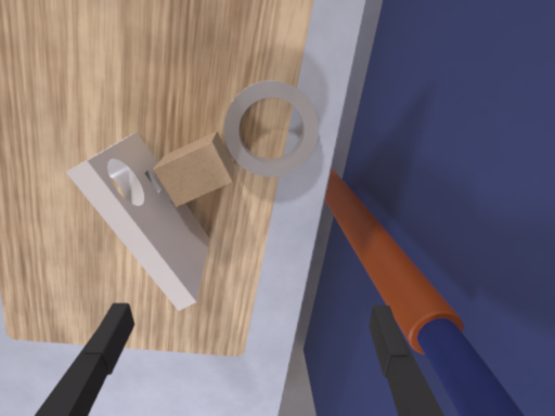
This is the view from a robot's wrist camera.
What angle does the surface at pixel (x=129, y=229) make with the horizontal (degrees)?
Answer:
0°
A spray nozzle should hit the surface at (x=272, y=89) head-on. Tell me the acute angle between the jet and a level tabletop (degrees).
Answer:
90°
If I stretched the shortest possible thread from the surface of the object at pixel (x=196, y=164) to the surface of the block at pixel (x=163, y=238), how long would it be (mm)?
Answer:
11 millimeters
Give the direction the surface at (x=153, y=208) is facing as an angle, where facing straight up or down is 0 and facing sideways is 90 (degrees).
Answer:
90°
